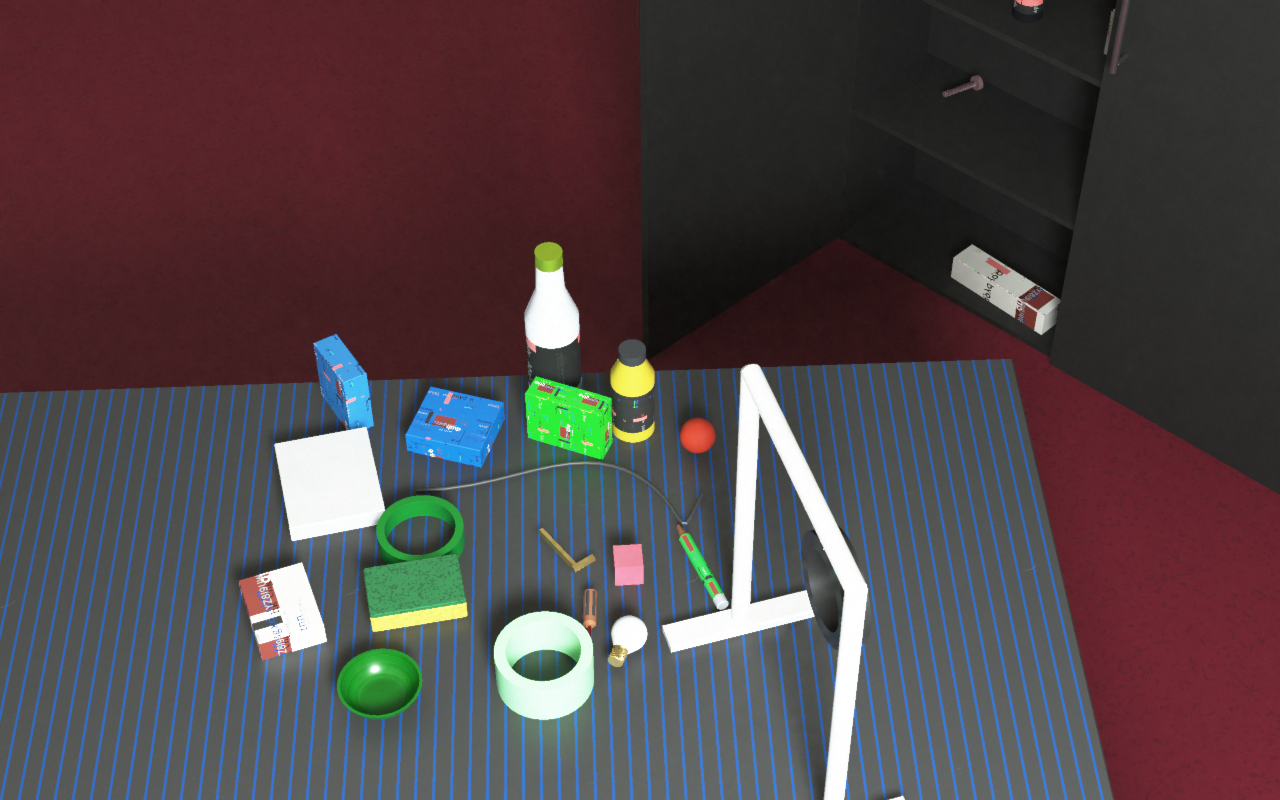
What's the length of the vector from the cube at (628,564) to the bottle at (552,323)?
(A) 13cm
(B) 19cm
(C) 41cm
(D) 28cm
(D) 28cm
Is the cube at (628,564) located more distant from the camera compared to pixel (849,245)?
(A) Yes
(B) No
(B) No
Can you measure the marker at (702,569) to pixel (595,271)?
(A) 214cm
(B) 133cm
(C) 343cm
(B) 133cm
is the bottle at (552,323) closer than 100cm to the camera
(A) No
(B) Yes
(A) No
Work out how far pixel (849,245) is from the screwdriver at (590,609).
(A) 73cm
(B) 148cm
(B) 148cm
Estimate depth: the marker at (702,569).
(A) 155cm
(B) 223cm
(B) 223cm
